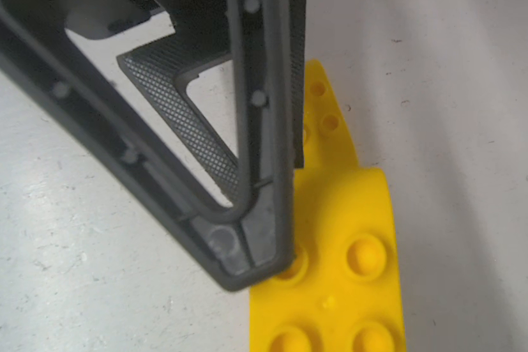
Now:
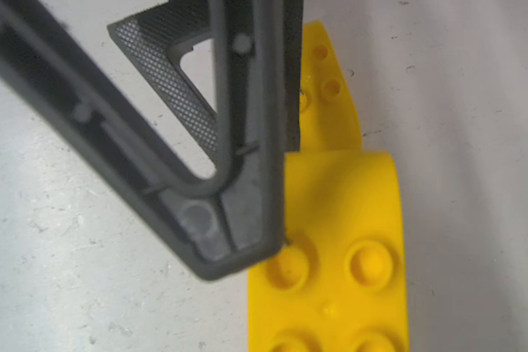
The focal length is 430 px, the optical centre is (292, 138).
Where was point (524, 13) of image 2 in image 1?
[511, 48]
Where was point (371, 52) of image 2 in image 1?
[366, 87]
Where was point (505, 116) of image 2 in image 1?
[497, 147]
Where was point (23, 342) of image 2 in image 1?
out of view
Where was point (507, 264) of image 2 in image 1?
[506, 293]
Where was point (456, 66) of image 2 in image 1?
[448, 99]
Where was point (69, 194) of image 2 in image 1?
[72, 231]
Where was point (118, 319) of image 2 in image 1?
out of view
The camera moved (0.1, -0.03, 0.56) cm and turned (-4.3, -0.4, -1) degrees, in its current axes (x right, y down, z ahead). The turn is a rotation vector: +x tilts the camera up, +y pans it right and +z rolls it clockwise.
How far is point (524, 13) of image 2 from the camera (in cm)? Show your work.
In image 1: (511, 48)
Lens distortion: small, but non-square pixels can throw off triangulation
Depth by eye ≈ 22.9 cm
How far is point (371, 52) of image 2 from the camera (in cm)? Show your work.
In image 1: (366, 87)
Lens distortion: small
With the camera's turn undone = (366, 87) rotated by (4.3, 0.4, 1) degrees = (371, 55)
Shift in y = 55 − 52 = 3 px, too small to triangulate
Depth by eye ≈ 21.4 cm
